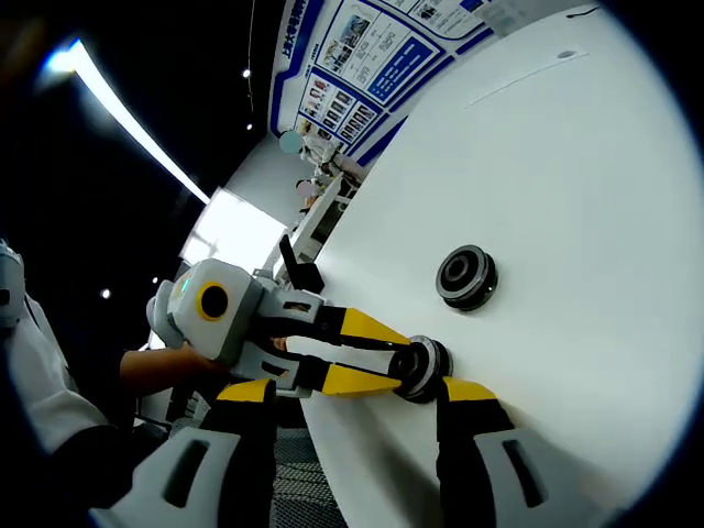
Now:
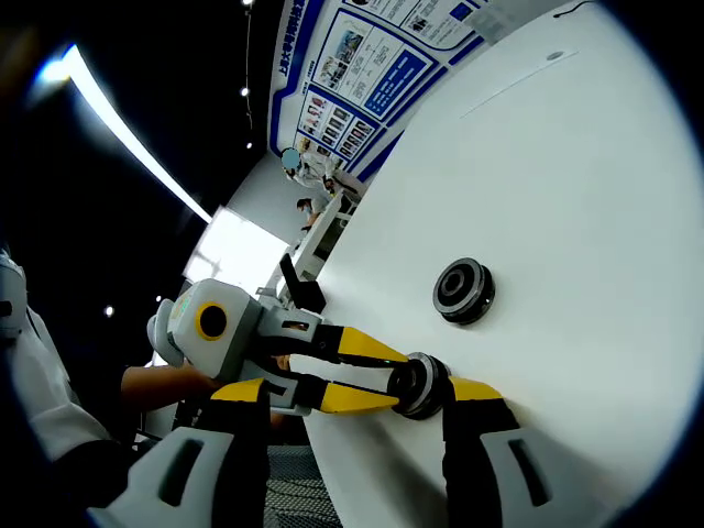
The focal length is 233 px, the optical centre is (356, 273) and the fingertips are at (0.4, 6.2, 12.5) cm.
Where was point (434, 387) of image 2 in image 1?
[436, 371]
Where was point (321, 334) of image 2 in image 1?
[323, 316]
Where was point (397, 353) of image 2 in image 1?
[400, 336]
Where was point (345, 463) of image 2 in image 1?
[343, 449]
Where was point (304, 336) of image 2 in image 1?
[305, 317]
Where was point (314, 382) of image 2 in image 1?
[316, 363]
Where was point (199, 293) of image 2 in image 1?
[201, 273]
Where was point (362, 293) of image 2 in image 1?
[362, 276]
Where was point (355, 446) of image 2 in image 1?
[353, 431]
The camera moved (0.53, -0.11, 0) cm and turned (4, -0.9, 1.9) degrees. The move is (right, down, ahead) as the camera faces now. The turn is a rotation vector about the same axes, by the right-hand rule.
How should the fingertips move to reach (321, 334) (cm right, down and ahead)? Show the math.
Same point in image 1: (323, 316)
Lens distortion: small
With the camera's turn undone = (323, 316) rotated by (-4, 0.9, -1.9) degrees = (328, 334)
Parallax in x = 328 − 321 = 7 px, too small to triangulate
Depth ≈ 15.6 cm
Right of the camera ≈ -2.4 cm
Down from the camera ≈ 4.3 cm
Offset = (right, down, depth) − fingertips = (-2.4, 4.3, 15.6) − (0.4, 6.2, 12.5) = (-2.8, -1.9, 3.1) cm
Would closing now pinch that exact spot? no
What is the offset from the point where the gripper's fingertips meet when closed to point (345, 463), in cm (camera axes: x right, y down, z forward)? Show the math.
Same point in image 1: (343, 449)
Lens distortion: too large to triangulate
Depth ≈ 14.7 cm
Right of the camera ≈ -0.9 cm
Down from the camera ≈ 16.0 cm
Offset = (right, down, depth) − fingertips = (-0.9, 16.0, 14.7) − (0.4, 6.2, 12.5) = (-1.3, 9.8, 2.2) cm
Would closing now pinch that exact spot? no
